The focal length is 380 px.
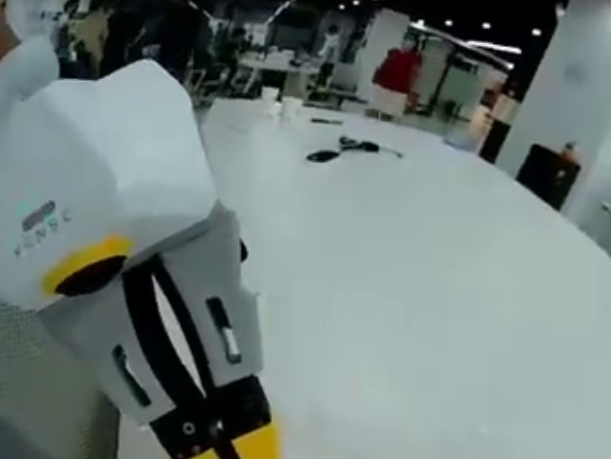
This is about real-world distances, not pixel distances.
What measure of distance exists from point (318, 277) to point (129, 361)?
13.45 inches

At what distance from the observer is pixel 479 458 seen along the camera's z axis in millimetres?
255

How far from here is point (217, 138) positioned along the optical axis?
37.71 inches

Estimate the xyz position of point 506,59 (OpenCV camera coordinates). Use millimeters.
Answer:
(2978, -3078, 5224)

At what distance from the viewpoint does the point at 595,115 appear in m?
2.114

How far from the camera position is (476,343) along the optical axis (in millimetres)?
400

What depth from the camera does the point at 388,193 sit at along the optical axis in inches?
31.34

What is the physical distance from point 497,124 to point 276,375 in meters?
3.780

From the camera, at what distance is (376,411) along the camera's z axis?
294mm

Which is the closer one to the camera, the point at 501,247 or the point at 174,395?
the point at 174,395

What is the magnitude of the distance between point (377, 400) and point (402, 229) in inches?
15.29

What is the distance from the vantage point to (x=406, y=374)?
1.121 ft

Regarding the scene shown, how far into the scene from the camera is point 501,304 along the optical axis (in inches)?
19.38

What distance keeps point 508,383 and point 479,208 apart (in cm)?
61.9

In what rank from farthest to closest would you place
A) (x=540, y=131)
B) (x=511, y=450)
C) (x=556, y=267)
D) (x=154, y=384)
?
(x=540, y=131)
(x=556, y=267)
(x=511, y=450)
(x=154, y=384)

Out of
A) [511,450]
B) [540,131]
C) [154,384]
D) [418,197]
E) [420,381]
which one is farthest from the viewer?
[540,131]

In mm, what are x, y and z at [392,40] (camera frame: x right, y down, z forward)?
(1149, -3216, 5594)

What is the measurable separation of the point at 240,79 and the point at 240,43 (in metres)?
0.576

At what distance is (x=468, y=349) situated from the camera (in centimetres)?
38.9

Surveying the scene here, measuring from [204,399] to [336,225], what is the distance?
1.538ft

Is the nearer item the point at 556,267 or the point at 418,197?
the point at 556,267

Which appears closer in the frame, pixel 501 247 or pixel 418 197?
pixel 501 247

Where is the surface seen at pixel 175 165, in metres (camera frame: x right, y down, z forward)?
(-0.038, -0.020, 0.104)
